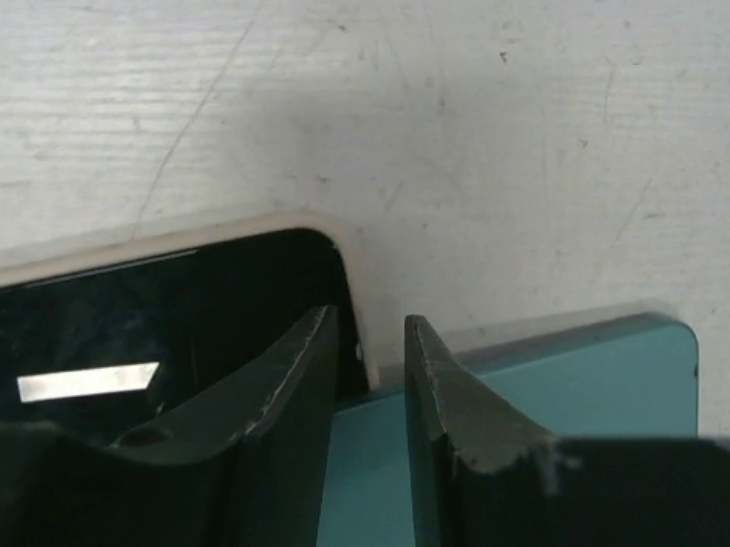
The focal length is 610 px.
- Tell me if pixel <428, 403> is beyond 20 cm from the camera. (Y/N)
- N.
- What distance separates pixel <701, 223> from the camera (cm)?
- 18.4 cm.
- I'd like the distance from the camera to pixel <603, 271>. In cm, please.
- 18.2 cm.
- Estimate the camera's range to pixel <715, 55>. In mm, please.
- 173 mm.
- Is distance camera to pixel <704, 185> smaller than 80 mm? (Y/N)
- N.
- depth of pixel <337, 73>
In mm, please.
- 157 mm.
